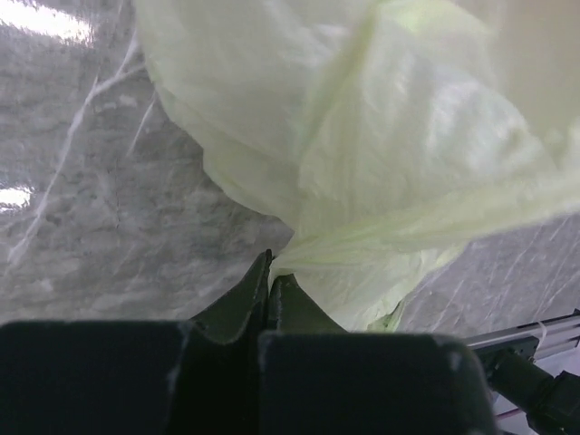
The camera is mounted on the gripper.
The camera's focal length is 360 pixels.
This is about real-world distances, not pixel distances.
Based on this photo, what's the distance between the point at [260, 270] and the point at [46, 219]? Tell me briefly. 0.149 m or so.
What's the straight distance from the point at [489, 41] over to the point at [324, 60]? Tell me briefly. Approximately 0.140 m.
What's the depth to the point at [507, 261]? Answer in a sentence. The depth is 0.455 m.
